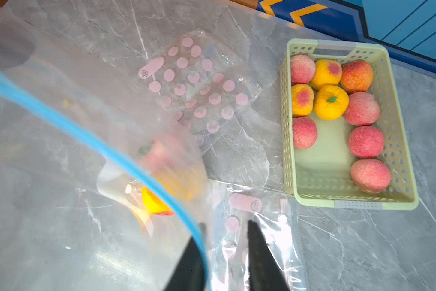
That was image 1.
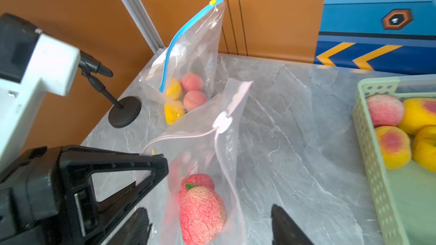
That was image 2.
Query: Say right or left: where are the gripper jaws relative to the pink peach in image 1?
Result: left
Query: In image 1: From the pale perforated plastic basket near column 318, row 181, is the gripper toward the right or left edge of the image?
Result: left
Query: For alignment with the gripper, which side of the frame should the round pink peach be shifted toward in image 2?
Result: left
